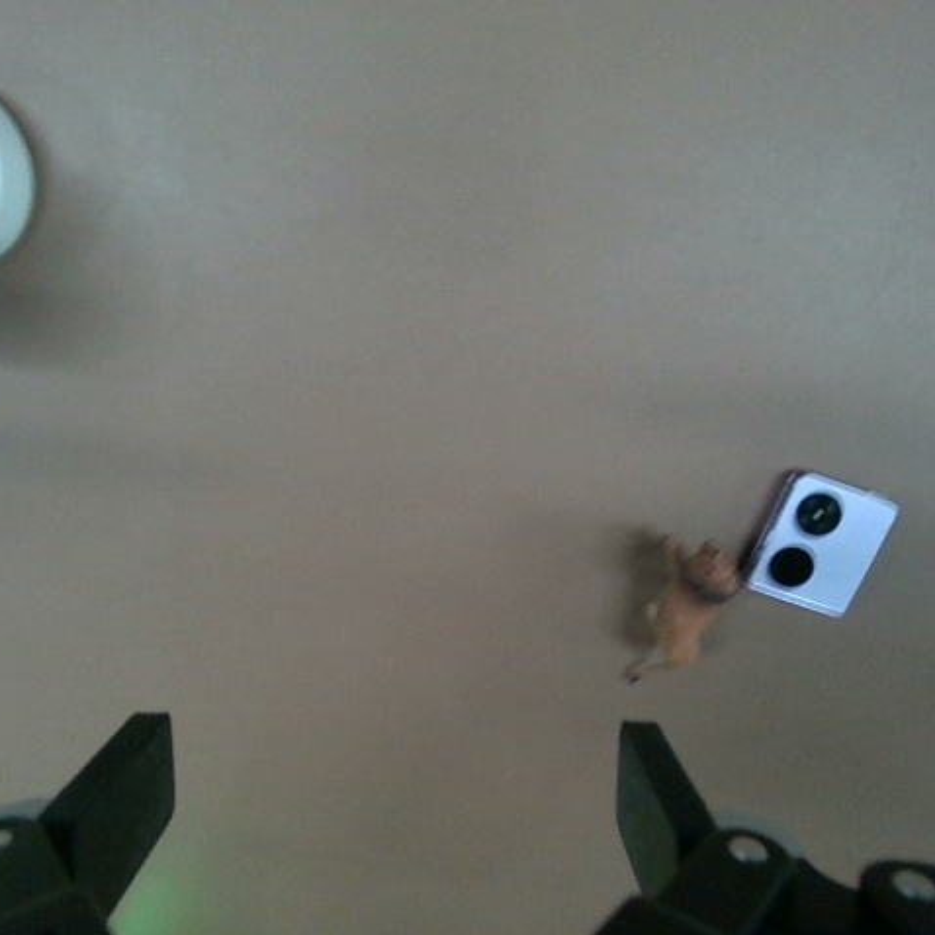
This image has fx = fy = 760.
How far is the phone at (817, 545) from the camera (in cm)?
50.1
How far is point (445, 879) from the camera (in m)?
0.60
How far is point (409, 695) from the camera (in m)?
0.55
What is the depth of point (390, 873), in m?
0.60
